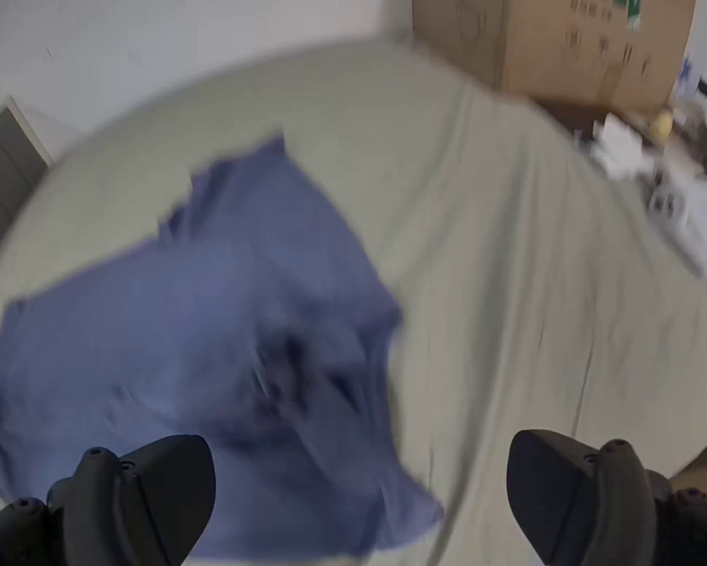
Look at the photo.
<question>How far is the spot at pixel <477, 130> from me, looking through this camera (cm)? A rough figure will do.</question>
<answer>roughly 40 centimeters</answer>
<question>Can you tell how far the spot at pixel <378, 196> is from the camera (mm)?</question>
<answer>roughly 336 millimeters</answer>
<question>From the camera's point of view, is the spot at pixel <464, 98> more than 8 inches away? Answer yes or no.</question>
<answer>yes</answer>
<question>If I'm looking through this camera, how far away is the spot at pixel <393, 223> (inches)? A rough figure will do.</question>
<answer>roughly 12 inches</answer>
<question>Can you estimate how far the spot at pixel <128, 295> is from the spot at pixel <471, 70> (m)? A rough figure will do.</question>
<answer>roughly 0.74 meters</answer>
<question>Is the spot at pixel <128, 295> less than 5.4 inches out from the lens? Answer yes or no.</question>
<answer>no</answer>
